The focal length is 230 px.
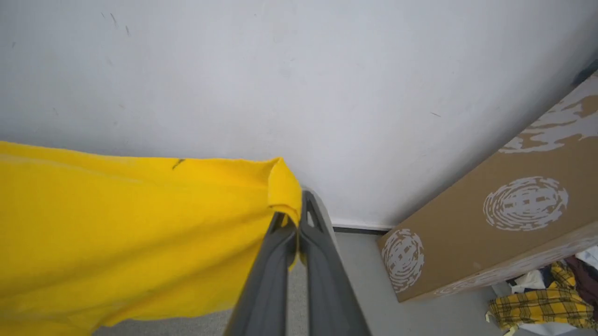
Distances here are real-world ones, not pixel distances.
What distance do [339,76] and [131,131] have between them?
1.457ft

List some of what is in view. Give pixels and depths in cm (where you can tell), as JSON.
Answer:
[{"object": "garment", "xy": [130, 220]}, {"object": "brown cardboard box", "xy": [490, 224], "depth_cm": 59.9}]

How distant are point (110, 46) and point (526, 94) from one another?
869mm

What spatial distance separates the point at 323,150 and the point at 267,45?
0.277 meters

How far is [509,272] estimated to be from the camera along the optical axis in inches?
29.01

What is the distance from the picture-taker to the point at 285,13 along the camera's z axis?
1.162 ft

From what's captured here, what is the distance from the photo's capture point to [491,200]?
1.973 feet

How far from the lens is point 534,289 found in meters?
0.899

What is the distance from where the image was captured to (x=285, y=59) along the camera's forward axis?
16.08 inches

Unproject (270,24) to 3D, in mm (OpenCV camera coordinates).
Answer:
(-46, -258, 364)

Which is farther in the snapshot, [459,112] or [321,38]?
[459,112]

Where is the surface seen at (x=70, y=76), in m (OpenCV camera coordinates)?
(-0.394, -0.189, 0.378)

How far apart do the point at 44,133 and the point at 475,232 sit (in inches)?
41.96

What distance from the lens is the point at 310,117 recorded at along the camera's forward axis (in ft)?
1.667

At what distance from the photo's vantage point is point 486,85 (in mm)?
497

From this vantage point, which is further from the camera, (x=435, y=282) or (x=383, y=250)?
(x=383, y=250)

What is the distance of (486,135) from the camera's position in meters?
0.623

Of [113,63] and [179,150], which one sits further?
[179,150]
